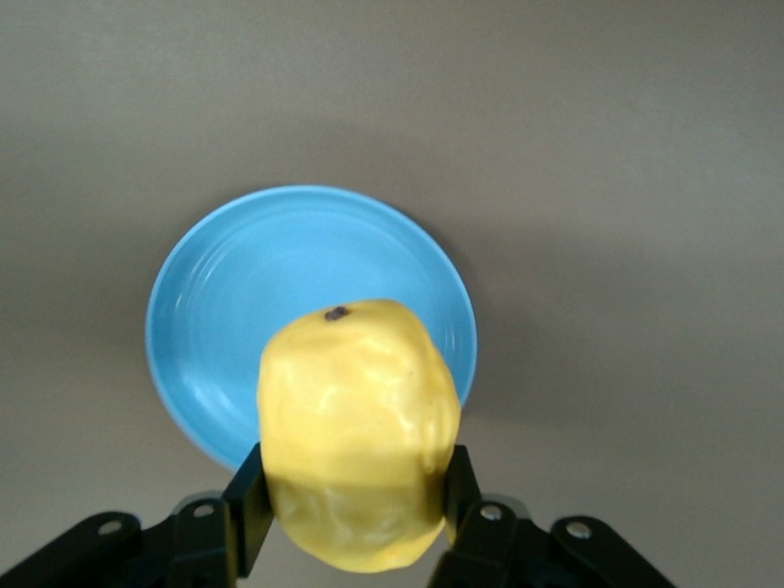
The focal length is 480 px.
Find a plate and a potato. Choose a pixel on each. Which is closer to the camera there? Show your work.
Plate: pixel (221, 294), depth ≈ 29.1 cm
Potato: pixel (358, 435), depth ≈ 12.8 cm
Depths: 12.8 < 29.1
Closer: potato
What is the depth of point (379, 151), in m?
0.276
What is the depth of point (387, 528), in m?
0.132
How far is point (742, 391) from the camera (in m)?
0.328
